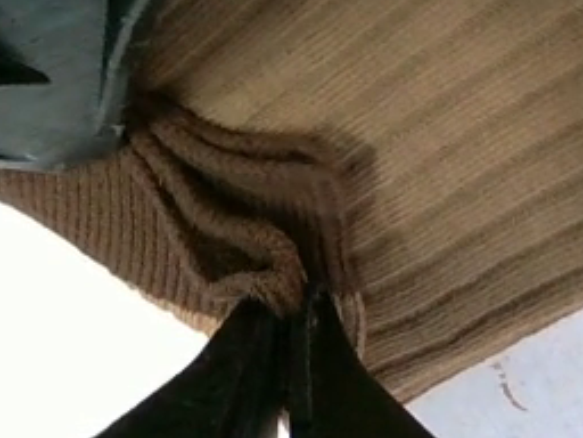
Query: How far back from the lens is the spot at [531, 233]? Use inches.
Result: 5.2 in
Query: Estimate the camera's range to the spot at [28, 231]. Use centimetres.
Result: 17.7 cm
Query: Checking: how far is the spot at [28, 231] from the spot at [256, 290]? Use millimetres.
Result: 61 mm
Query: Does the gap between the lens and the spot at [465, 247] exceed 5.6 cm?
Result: yes
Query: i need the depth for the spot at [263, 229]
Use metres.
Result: 0.137 m
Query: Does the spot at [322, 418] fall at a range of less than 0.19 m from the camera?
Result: yes
